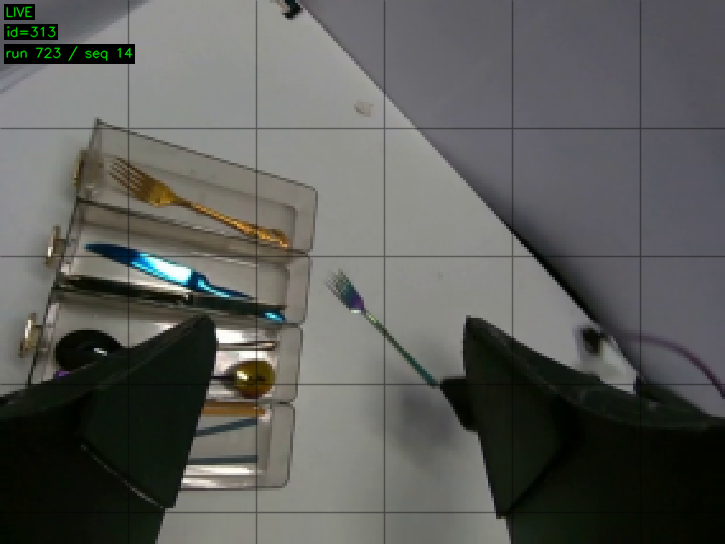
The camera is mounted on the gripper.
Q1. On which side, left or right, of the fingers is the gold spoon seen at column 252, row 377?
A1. left

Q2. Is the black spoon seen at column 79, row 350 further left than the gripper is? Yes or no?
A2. yes

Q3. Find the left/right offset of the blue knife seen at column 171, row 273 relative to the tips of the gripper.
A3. left: 18.8 cm

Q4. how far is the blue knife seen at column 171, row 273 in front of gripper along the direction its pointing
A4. 21.4 cm

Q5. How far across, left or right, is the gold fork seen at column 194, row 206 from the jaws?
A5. left: 17.3 cm

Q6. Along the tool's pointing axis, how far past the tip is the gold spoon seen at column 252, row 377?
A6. 13.4 cm

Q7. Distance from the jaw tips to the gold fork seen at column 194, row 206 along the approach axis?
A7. 28.7 cm

